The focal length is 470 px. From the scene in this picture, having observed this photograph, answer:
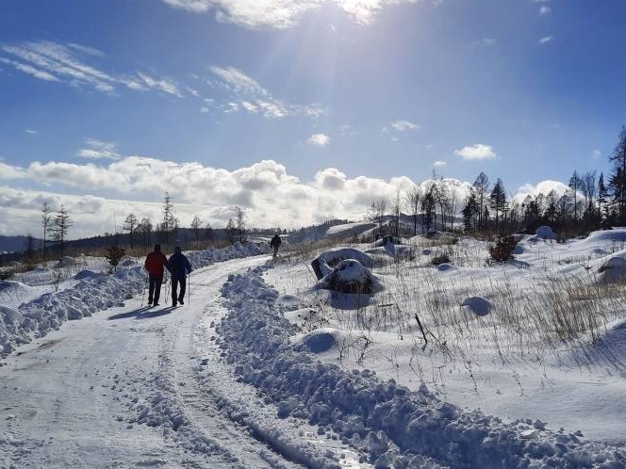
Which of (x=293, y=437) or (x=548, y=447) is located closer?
(x=548, y=447)

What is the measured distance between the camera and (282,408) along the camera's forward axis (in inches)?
231

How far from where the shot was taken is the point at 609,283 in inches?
421

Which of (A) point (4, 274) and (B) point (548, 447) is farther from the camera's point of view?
(A) point (4, 274)

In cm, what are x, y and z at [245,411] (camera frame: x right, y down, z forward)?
(-81, 216, 584)

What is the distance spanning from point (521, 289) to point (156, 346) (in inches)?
331

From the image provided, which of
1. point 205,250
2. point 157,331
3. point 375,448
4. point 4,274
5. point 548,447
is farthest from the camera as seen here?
point 205,250

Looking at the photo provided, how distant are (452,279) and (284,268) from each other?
1112cm

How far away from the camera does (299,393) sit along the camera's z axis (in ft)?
20.8

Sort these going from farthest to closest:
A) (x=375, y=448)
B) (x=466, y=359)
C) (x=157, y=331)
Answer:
1. (x=157, y=331)
2. (x=466, y=359)
3. (x=375, y=448)

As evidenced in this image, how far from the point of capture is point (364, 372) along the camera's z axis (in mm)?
6372

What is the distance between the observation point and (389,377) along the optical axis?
6.28 m

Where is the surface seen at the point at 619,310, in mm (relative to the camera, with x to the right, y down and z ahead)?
(5364, 1329, 7839)

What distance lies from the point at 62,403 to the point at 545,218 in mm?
47744

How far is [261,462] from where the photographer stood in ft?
15.1

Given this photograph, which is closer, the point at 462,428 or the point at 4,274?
the point at 462,428

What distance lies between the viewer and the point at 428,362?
22.1 ft

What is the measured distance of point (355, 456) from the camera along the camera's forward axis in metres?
4.69

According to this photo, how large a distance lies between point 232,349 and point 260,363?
1.19m

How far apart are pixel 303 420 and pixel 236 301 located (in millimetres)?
8560

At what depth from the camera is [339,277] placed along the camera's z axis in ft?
45.7

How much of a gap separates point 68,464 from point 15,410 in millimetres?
1907

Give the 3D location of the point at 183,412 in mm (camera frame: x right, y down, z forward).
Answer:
(-1523, 2129, 5755)
